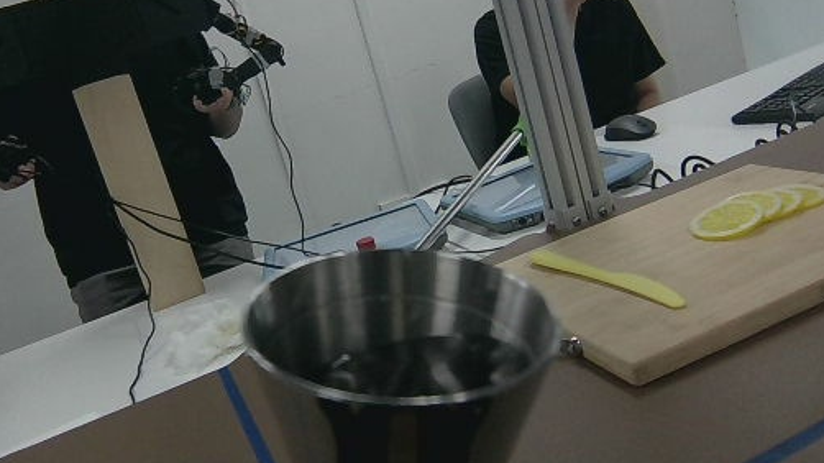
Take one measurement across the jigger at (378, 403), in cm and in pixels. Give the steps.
Real span: about 6.7 cm
Opposite edges: (270, 403), (531, 403)
Apparent span = 531 - 270 = 261 px
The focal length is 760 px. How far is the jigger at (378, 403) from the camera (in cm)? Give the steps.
Depth = focal length * real span / apparent span = 760 * 6.7 / 261 = 19.5 cm
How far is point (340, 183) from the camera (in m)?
2.763
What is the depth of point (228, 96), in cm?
159.3
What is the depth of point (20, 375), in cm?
117.7
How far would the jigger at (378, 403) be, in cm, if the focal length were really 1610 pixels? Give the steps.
Depth = focal length * real span / apparent span = 1610 * 6.7 / 261 = 41.3 cm
